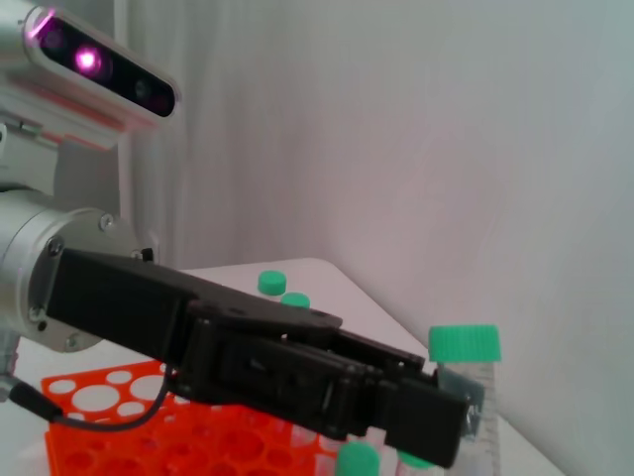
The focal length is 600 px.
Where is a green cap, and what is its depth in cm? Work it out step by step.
Position in the image: (271, 282)
Opposite edges: (259, 283), (285, 283)
Size in the image = 285 - 259 = 26 px
Physical size ≈ 2.4 cm
Depth = focal length × physical size / size in the image = 600 × 2.4 / 26 = 55.4 cm
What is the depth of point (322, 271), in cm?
80.1
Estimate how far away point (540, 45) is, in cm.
49.8
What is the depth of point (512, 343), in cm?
56.2
